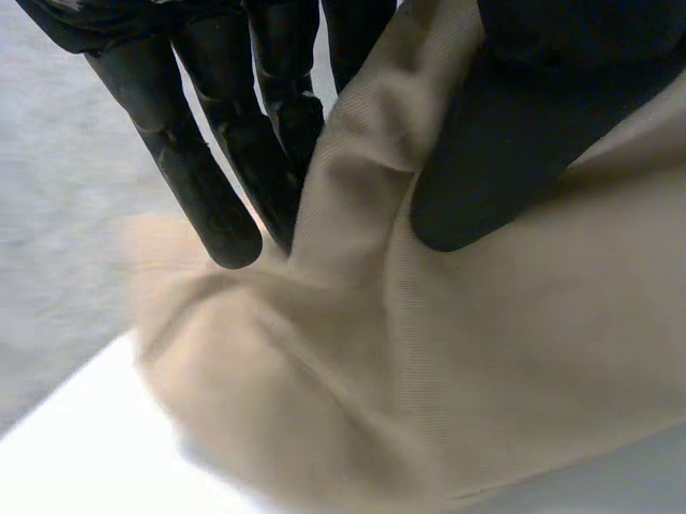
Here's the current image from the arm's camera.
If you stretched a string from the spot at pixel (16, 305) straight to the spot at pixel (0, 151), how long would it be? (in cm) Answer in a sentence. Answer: A string stretched from the spot at pixel (16, 305) to the spot at pixel (0, 151) would measure 19.4 centimetres.
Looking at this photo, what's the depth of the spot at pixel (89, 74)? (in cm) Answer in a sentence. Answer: The camera is separated from the spot at pixel (89, 74) by 61.6 centimetres.
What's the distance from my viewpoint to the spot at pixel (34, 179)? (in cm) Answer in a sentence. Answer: By my estimate, the spot at pixel (34, 179) is 54.0 centimetres from the camera.
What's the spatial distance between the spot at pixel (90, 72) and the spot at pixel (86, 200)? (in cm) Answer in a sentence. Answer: A string stretched from the spot at pixel (90, 72) to the spot at pixel (86, 200) would measure 20.0 centimetres.
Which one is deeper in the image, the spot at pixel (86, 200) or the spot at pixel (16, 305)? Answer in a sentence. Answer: Checking the spot at pixel (16, 305) against the spot at pixel (86, 200), the farther from the camera turns out to be the spot at pixel (86, 200).
